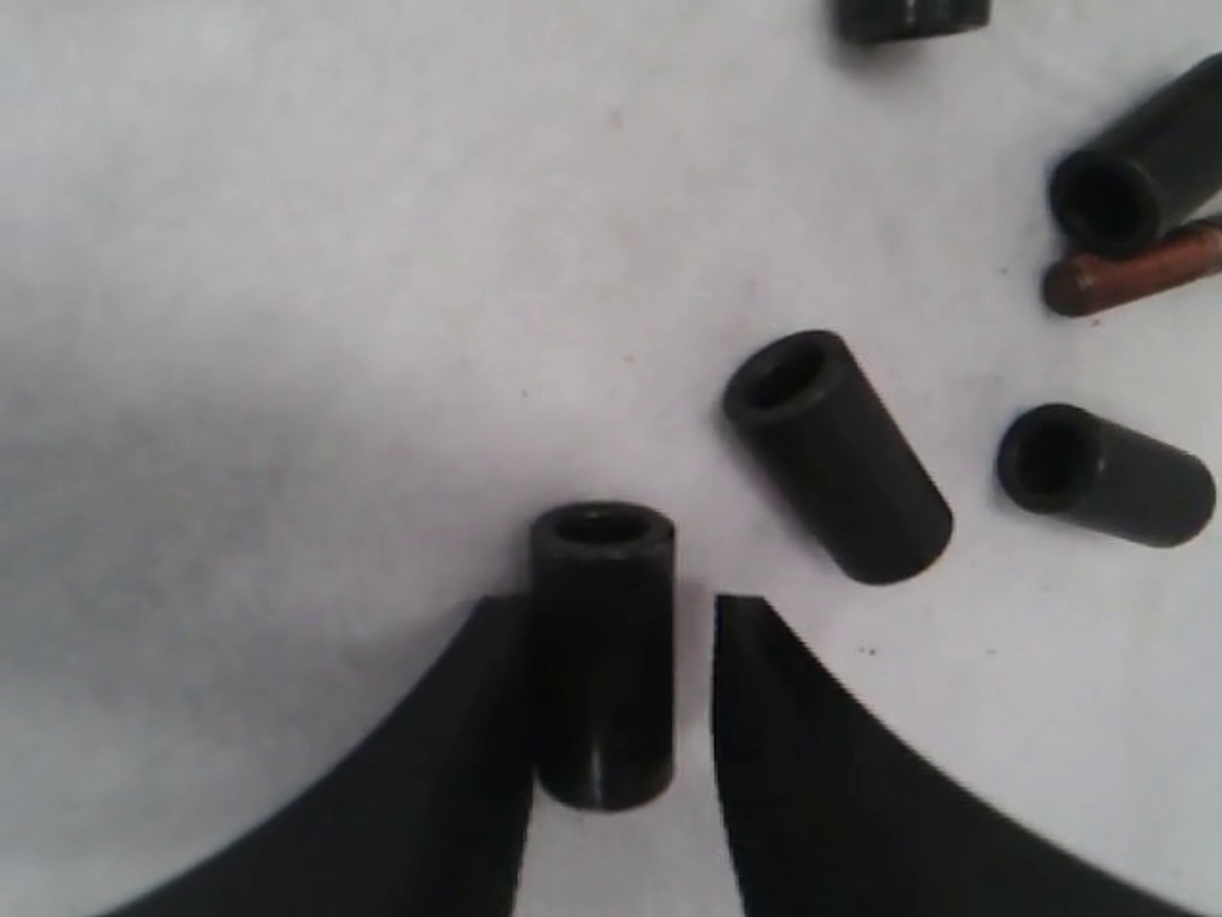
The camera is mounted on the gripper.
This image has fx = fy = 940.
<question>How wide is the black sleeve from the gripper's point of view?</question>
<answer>approximately 0.016 metres</answer>
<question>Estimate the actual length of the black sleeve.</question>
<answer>approximately 0.035 metres</answer>
